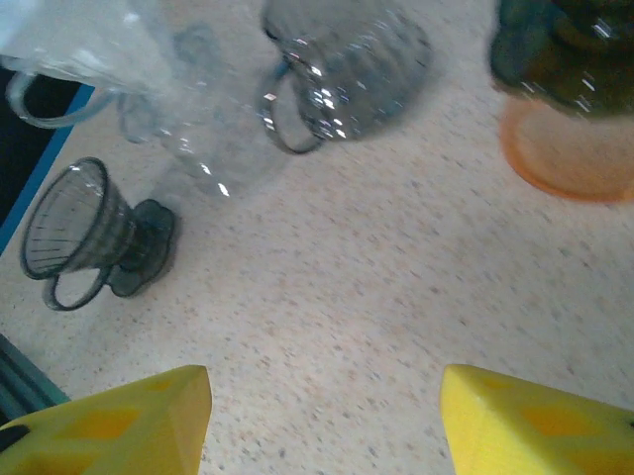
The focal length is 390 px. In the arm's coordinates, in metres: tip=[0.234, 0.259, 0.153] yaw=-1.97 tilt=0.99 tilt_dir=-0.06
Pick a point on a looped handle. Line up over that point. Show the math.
Looped handle: pixel (52, 301)
Going straight down, the gripper lands at: (444, 408)
Error right in the picture ~ -0.263 m
Error up in the picture ~ 0.078 m
Picture right, in the arm's axes = (cos(yaw), sin(yaw)) = (cos(-1.97), sin(-1.97)) = (-0.389, -0.921)
Picture up, in the arm's axes = (-sin(yaw), cos(yaw)) = (0.921, -0.389)
Move = error right * picture right + error up * picture up = -0.263 * (-0.389, -0.921) + 0.078 * (0.921, -0.389) = (0.174, 0.212) m
New position = tip + move = (0.234, 0.259) + (0.174, 0.212) = (0.408, 0.471) m
Distance to move = sqrt(0.174**2 + 0.212**2) = 0.274 m
Lined up already (within 0.02 m)? 0.274 >= 0.02, so no
